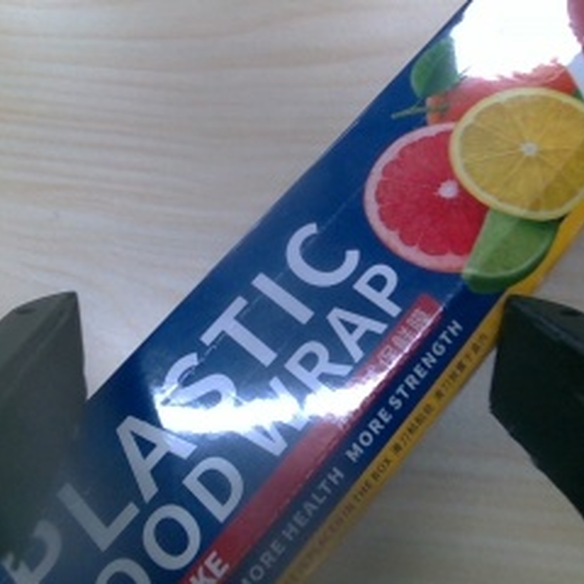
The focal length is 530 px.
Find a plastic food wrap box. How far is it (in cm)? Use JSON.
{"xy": [256, 419], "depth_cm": 8.3}
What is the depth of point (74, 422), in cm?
8.9
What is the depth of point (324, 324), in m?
0.09
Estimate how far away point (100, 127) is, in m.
0.18
